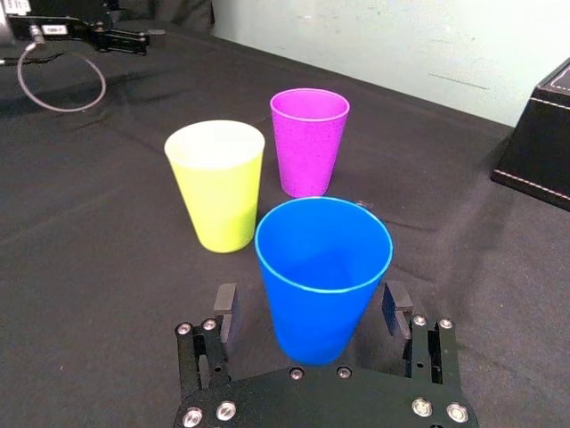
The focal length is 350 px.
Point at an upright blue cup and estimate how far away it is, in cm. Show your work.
Pixel: (322, 268)
Opposite edges: (276, 334), (347, 200)
Size in the image = sqrt((347 - 276)^2 + (334 - 200)^2) = 152 px
Actual size ≈ 8.4 cm
Depth = focal length * actual size / size in the image = 350 * 8.4 / 152 = 19.3 cm
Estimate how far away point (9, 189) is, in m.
0.318
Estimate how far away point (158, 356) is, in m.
0.203
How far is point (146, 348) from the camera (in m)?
0.207
